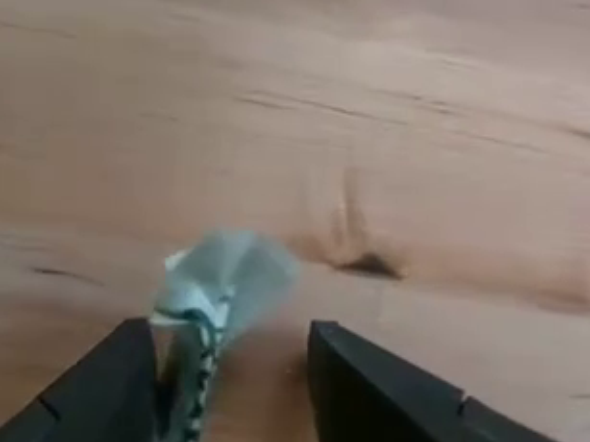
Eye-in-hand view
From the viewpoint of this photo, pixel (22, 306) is 10 centimeters away.
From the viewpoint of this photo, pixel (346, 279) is 12 centimeters away.
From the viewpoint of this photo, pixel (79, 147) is 11 centimeters away.
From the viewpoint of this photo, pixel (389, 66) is 13 centimeters away.
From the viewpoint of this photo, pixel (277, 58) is 12 centimeters away.
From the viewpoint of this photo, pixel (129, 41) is 12 centimeters away.
